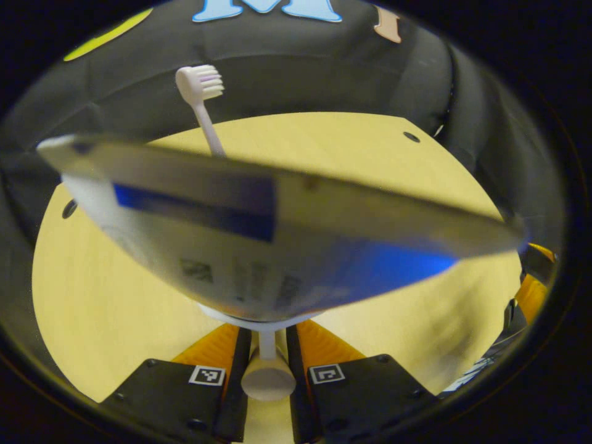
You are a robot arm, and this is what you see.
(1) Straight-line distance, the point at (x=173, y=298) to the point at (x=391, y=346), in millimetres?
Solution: Approximately 253 millimetres.
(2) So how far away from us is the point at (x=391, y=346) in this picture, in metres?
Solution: Approximately 0.164 metres.
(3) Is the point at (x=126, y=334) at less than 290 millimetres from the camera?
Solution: Yes.
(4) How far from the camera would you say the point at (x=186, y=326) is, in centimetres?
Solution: Approximately 14.8 centimetres.
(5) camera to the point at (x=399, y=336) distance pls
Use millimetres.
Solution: Approximately 173 millimetres.
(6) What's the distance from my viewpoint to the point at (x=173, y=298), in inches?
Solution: Approximately 6.4 inches.
